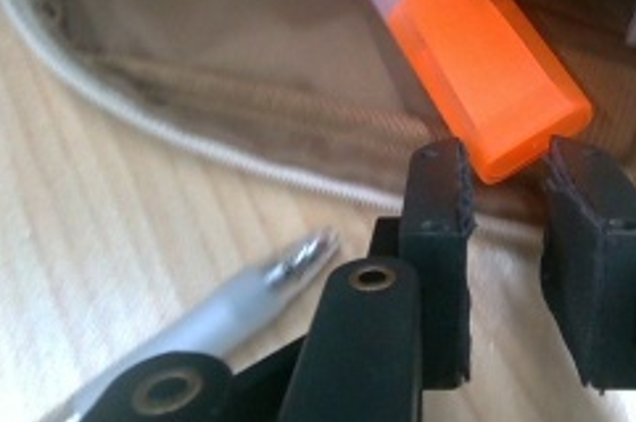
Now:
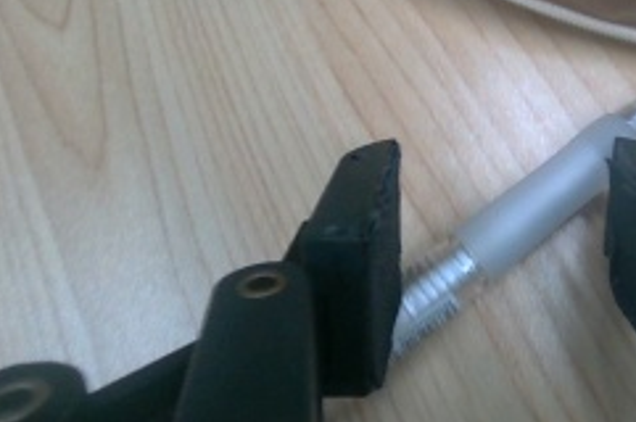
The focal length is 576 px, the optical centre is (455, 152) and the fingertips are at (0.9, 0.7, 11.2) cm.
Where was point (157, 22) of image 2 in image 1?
out of view
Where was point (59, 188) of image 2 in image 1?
out of view
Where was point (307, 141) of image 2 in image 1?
out of view
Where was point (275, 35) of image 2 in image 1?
out of view
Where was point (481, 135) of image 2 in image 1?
[150, 280]
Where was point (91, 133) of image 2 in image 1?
out of view
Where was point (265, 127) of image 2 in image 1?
out of view
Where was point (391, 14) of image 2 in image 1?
[93, 147]
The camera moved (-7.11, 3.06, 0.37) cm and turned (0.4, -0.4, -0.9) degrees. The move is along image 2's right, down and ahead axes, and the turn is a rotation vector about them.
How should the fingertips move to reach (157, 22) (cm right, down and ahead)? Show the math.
Same point in image 1: out of view, so can't triangulate
Depth ≈ 13.6 cm
Right of the camera = (x - centre x) * depth / focal length = (157 - 455) * 13.6 / 576 = -7.0 cm
Down from the camera = (y - centre y) * depth / focal length = (22 - 152) * 13.6 / 576 = -3.1 cm
Offset = (right, down, depth) - fingertips = (-7.0, -3.1, 13.6) - (0.9, 0.7, 11.2) = (-7.9, -3.8, 2.4) cm
Between the fingers? no
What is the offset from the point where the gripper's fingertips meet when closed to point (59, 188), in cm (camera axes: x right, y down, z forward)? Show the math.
Same point in image 1: out of view, so can't triangulate
Depth ≈ 12.1 cm
Right of the camera = (x - centre x) * depth / focal length = (59 - 455) * 12.1 / 576 = -8.3 cm
Down from the camera = (y - centre y) * depth / focal length = (188 - 152) * 12.1 / 576 = 0.8 cm
Offset = (right, down, depth) - fingertips = (-8.3, 0.8, 12.1) - (0.9, 0.7, 11.2) = (-9.2, 0.1, 0.9) cm
Between the fingers? no
